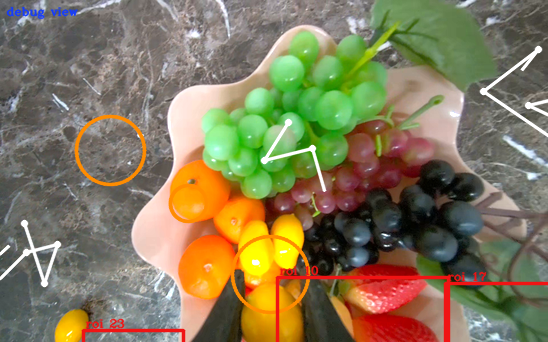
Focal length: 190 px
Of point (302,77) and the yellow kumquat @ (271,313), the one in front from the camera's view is the yellow kumquat @ (271,313).
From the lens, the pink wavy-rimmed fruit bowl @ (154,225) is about 146 mm away.
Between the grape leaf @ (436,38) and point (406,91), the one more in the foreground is the grape leaf @ (436,38).
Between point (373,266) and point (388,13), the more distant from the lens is point (373,266).
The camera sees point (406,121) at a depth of 127 mm.
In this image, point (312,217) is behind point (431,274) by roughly 64 mm.
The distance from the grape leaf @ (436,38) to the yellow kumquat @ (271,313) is 133 mm.
